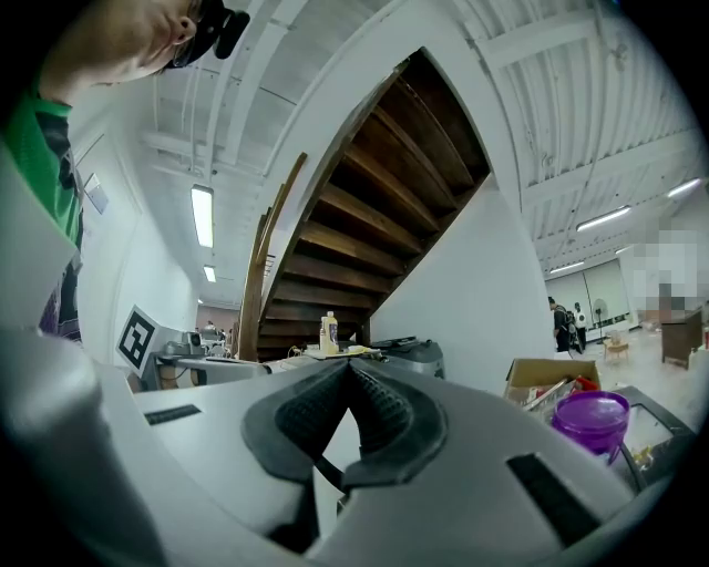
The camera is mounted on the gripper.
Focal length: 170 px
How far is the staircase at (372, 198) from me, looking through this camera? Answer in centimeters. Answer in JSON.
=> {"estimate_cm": 112.2}
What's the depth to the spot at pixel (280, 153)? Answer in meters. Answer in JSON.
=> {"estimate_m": 0.980}
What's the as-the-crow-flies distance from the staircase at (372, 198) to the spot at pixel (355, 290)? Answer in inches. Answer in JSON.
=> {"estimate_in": 38.5}
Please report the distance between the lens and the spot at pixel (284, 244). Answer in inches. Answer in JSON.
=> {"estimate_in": 42.4}
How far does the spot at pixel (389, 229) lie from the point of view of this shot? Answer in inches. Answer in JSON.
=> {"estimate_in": 50.0}
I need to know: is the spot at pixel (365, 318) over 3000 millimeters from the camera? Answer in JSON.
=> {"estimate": false}
